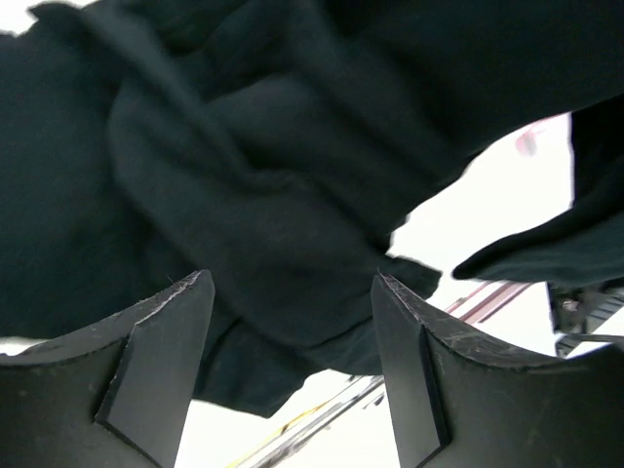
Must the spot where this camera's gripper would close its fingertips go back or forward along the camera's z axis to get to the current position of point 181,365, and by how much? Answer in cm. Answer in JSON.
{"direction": "back", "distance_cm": 3.2}

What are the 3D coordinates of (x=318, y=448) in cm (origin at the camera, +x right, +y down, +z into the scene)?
(1.1, 16.4, 29.4)

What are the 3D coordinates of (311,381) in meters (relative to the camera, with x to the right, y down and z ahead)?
(0.005, 0.108, 0.288)

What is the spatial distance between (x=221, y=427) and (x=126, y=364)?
20.4 cm

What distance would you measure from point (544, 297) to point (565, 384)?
0.418m

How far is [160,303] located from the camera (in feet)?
0.355

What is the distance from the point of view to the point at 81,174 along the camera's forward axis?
7.56 inches

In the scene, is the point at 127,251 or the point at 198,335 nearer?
the point at 198,335

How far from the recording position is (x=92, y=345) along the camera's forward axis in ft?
0.254

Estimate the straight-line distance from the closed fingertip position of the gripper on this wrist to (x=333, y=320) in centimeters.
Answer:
5.7

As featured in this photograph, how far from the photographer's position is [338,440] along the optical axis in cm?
30.1

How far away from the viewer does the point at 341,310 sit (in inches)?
7.66

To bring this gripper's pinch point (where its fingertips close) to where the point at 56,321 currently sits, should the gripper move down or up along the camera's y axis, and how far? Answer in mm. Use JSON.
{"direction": "down", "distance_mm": 28}

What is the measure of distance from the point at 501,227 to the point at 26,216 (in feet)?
1.204

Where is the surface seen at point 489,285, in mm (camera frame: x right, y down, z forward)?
(177, 45, 364)

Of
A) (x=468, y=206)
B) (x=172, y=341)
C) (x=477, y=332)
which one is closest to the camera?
(x=477, y=332)

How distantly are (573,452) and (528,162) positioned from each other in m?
0.384

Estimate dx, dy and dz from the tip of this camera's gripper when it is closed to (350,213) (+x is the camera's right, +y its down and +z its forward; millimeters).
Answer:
(27, -28, 32)

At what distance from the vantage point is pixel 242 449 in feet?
0.883

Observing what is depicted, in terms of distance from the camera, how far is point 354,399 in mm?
308

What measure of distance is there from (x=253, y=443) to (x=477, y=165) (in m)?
0.291

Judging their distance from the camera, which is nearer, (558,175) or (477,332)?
(477,332)

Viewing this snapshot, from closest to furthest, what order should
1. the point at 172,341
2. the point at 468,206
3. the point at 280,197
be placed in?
the point at 172,341
the point at 280,197
the point at 468,206

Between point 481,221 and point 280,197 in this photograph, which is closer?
point 280,197

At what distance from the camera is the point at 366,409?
311 millimetres

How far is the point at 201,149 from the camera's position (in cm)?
17.5
